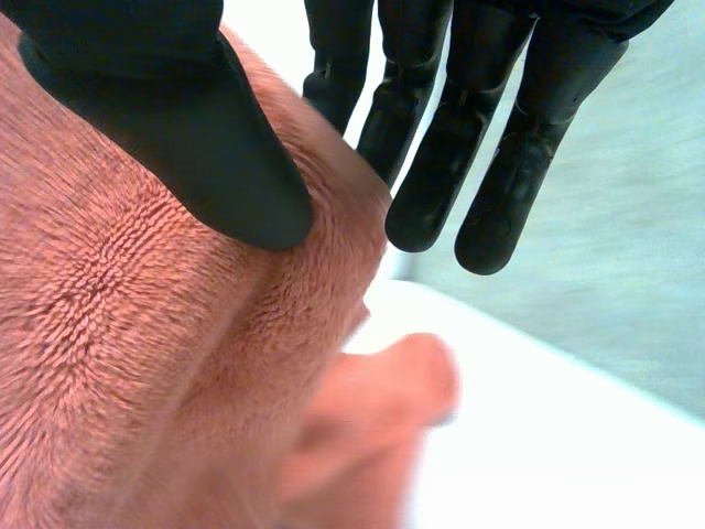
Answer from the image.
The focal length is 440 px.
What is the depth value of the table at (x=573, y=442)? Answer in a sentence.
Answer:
The z-distance from the camera to the table at (x=573, y=442) is 405 millimetres.
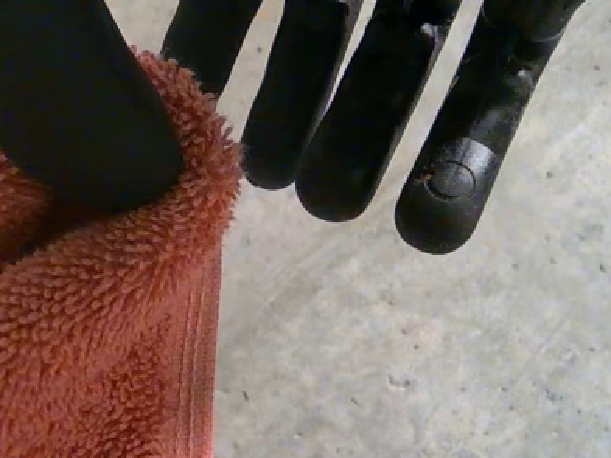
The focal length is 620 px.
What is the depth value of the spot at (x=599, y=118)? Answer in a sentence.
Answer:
The z-distance from the camera to the spot at (x=599, y=118) is 814 millimetres.
